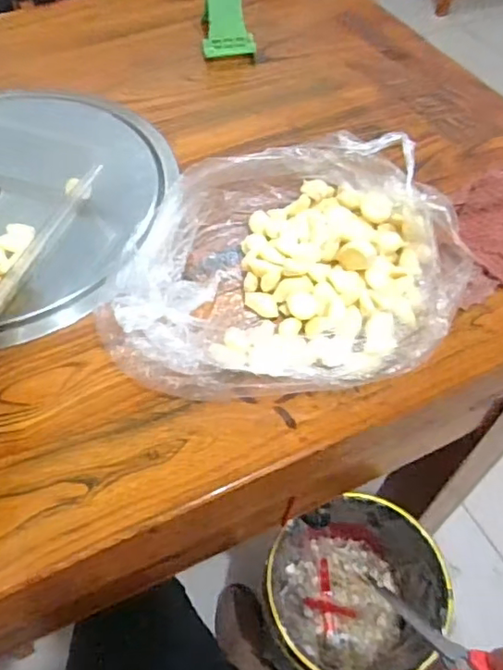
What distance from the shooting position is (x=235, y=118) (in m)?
0.68

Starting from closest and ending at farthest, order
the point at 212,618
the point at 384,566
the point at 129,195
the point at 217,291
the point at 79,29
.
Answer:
1. the point at 217,291
2. the point at 129,195
3. the point at 79,29
4. the point at 384,566
5. the point at 212,618

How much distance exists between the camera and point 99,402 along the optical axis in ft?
1.49

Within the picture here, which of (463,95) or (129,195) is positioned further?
(463,95)

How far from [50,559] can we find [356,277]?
0.32 metres

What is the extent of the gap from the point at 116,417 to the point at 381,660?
0.70m

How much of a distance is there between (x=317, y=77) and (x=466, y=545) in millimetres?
959

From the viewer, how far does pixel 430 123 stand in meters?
0.68

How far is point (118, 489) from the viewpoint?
1.355 ft

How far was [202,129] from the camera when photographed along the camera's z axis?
0.68 meters

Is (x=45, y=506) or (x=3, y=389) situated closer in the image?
(x=45, y=506)

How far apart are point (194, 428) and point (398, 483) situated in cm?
64.0

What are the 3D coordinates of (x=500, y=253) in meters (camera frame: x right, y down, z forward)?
(0.222, -0.073, 0.524)

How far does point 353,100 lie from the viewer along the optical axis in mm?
675

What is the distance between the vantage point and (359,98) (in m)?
0.68

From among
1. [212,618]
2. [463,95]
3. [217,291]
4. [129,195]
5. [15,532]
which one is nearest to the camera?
[15,532]

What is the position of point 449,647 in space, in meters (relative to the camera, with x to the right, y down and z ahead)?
(0.161, 0.254, 0.476)

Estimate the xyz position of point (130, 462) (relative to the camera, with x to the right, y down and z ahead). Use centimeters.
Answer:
(-8.9, 9.4, 42.5)

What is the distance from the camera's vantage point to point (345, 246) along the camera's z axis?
1.662 feet

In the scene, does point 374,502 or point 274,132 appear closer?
point 274,132

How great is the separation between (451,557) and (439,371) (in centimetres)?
90.2

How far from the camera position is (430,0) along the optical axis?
8.197ft

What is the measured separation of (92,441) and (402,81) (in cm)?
57.9
